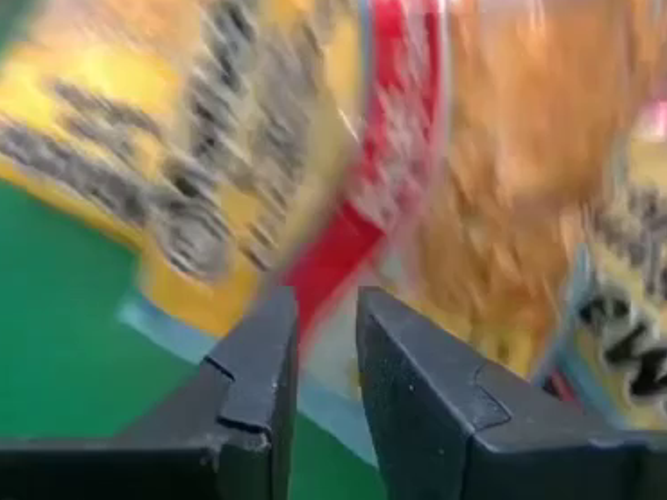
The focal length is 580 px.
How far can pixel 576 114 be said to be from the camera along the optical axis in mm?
114

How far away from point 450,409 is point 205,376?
0.094 feet

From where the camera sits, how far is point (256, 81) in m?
0.13

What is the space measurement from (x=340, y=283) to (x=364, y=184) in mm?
22

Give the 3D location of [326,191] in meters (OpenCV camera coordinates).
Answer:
(-0.002, -0.012, 0.124)

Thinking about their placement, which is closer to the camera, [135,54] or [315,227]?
[315,227]

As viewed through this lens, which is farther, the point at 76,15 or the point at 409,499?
the point at 76,15

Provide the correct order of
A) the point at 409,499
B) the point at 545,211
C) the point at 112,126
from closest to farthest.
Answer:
the point at 409,499
the point at 545,211
the point at 112,126

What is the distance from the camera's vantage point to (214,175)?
0.14 meters

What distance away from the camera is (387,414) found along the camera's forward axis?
88mm

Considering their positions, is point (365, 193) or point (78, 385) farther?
point (78, 385)

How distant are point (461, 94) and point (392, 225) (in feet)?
0.10

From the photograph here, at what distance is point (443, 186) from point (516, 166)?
14 mm

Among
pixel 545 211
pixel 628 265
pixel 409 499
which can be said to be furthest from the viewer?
pixel 628 265

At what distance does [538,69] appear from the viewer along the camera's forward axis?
11.4 cm

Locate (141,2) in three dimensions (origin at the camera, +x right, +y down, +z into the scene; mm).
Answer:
(-69, -88, 199)

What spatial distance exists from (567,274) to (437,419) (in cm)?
6.3

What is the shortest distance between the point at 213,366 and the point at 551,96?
0.08 metres

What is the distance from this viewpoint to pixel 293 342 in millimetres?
88

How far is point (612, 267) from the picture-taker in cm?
13.7

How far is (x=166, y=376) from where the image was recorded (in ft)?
0.62

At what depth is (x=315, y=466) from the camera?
166 millimetres

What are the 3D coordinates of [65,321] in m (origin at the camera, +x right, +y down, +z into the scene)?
(-0.099, 0.026, 0.209)
